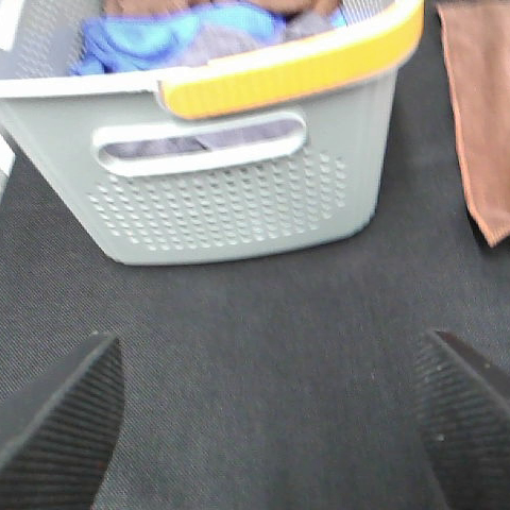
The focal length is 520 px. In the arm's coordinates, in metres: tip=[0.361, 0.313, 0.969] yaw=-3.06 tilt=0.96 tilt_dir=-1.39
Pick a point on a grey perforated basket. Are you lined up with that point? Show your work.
Grey perforated basket: pixel (301, 190)
Going straight down, the gripper lands at: (311, 505)
Error right in the image ≈ 0.005 m
Error up in the image ≈ 0.181 m
Image right, in the arm's axes = (cos(yaw), sin(yaw)) = (cos(-3.06), sin(-3.06)) = (-0.997, -0.082)
Image up, in the arm's axes = (-sin(yaw), cos(yaw)) = (0.082, -0.997)
Move = error right × image right + error up × image up = 0.005 × (-0.997, -0.082) + 0.181 × (0.082, -0.997) = (0.010, -0.181) m
New position = tip + move = (0.361, 0.313) + (0.010, -0.181) = (0.371, 0.132) m
Distance to move = √(0.010² + (-0.181)²) = 0.181 m
Lined up (within 0.02 m)? 0.181 ≥ 0.02, so no
